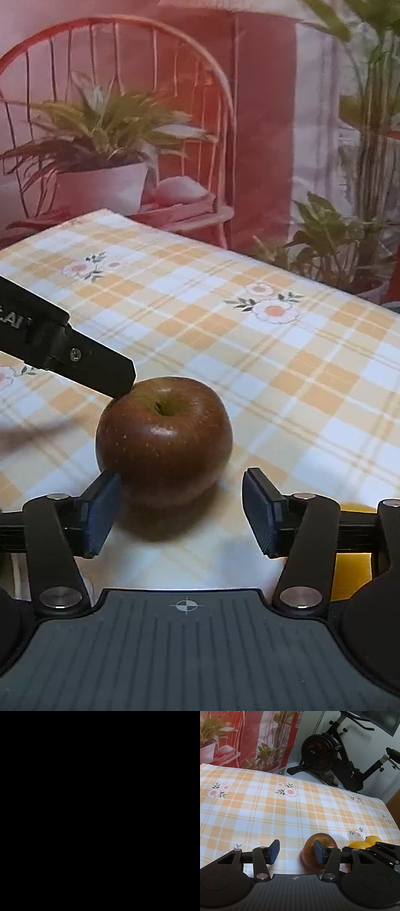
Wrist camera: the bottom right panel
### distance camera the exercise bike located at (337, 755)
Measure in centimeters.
108.1 centimeters

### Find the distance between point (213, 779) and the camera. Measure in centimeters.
26.0 centimeters

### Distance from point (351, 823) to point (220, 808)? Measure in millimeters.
347 millimeters

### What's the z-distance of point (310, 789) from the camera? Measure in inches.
14.1 inches

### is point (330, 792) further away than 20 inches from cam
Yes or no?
no

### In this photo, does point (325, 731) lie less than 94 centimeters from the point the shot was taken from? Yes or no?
no

